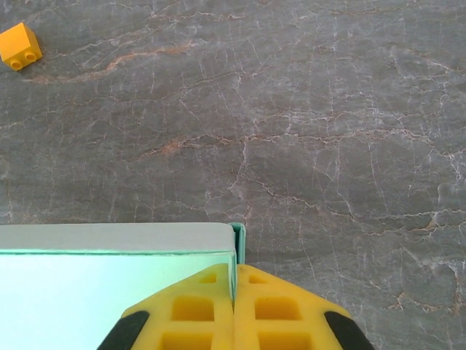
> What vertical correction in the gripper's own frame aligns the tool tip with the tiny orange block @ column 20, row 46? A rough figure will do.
up: 6 cm
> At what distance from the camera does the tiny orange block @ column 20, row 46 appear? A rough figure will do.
around 28 cm
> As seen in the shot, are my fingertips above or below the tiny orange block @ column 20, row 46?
below
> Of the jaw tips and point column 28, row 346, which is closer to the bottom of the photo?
point column 28, row 346
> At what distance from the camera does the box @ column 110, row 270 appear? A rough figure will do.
around 9 cm
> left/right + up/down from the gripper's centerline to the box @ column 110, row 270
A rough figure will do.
left: 4 cm, then up: 1 cm
